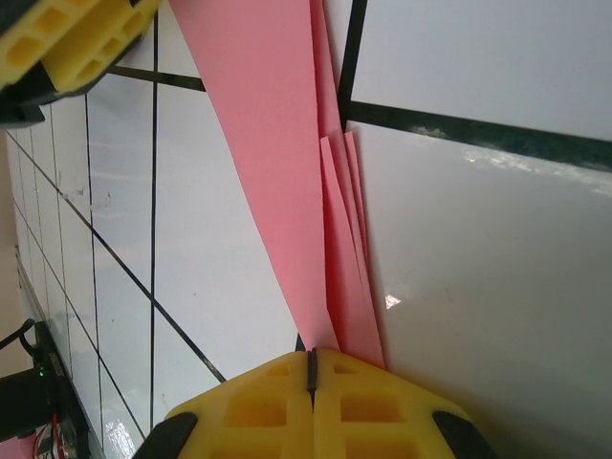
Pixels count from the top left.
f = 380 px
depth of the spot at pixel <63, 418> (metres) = 0.389
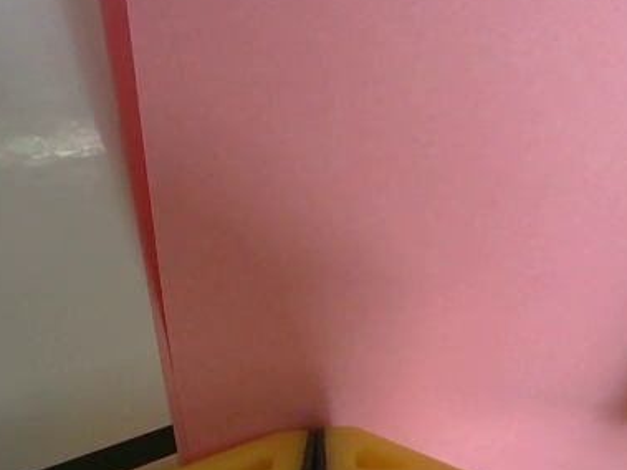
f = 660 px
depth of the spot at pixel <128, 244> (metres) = 0.073
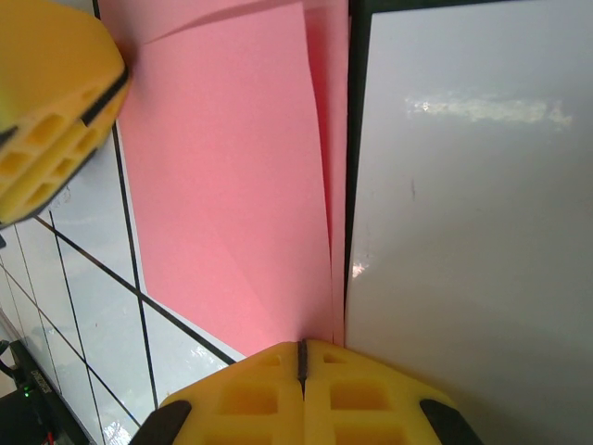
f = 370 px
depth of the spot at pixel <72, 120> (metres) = 0.096
